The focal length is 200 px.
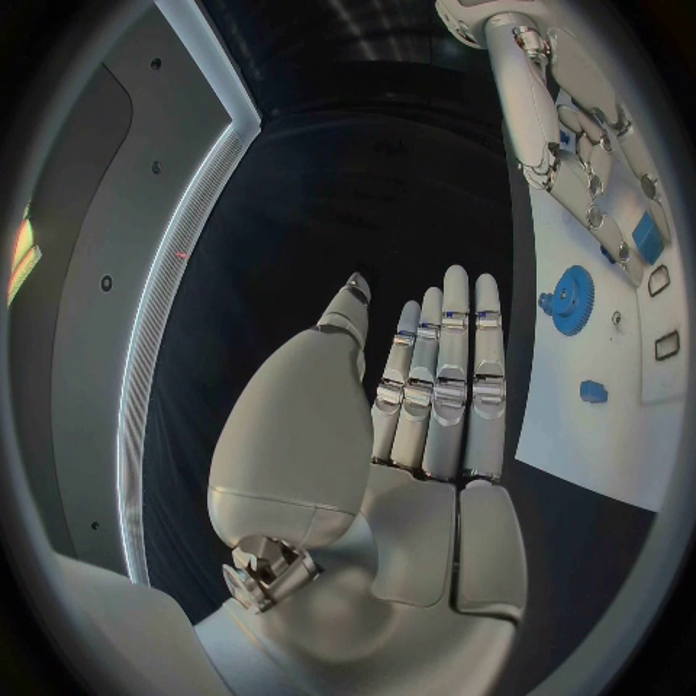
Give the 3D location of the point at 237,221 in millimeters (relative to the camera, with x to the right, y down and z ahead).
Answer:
(-556, -497, 794)

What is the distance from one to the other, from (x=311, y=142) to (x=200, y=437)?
1191 mm

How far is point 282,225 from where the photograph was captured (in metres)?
0.686

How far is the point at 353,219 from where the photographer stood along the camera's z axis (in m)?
0.594

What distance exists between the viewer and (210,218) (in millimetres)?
900

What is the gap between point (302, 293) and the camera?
0.597 metres

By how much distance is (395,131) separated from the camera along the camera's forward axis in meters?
0.639

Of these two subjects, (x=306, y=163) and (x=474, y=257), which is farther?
(x=306, y=163)

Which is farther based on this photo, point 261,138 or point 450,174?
point 261,138

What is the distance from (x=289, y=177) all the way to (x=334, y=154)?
0.218m

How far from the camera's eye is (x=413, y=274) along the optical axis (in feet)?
1.645

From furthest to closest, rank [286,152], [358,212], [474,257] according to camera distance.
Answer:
[286,152], [358,212], [474,257]

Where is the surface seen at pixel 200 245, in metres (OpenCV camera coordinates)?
(-0.854, -0.467, 0.872)

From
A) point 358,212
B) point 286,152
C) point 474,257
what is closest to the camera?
point 474,257

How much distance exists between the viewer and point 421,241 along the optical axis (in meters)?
0.513

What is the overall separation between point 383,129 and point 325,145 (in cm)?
27.0

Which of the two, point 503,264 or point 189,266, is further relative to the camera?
point 189,266

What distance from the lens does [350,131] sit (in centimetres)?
70.7

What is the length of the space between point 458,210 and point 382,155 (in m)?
0.357

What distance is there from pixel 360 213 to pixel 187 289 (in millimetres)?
952

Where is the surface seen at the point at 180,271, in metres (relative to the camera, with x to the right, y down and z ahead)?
(-1.011, -0.363, 0.877)

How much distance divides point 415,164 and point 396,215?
0.222 metres

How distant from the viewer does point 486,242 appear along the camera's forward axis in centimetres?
45.8
